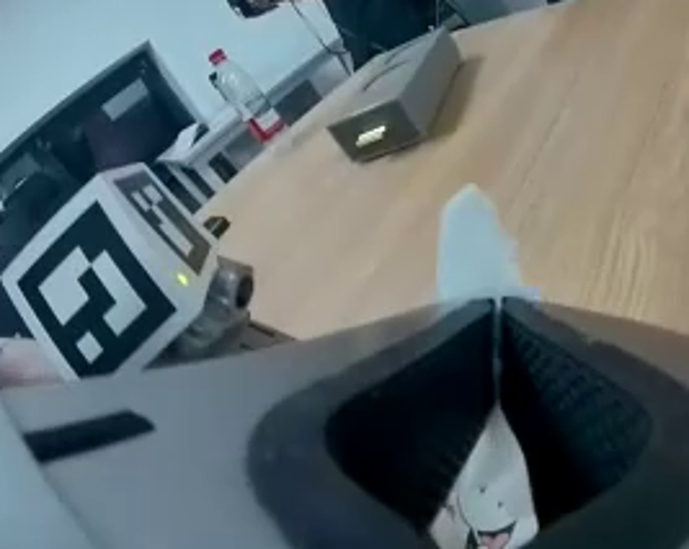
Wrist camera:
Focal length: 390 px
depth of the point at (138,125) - 8.4 feet
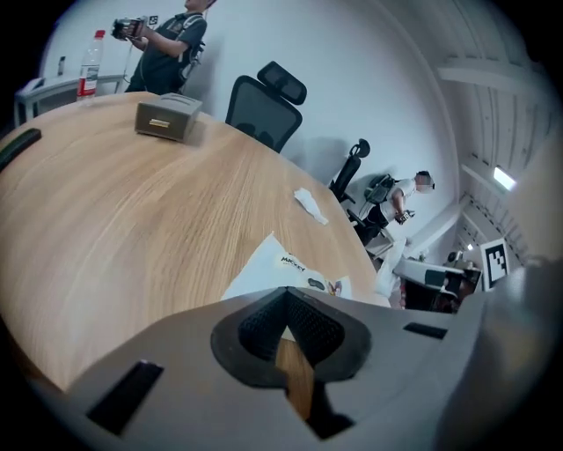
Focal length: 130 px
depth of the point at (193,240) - 0.4 feet
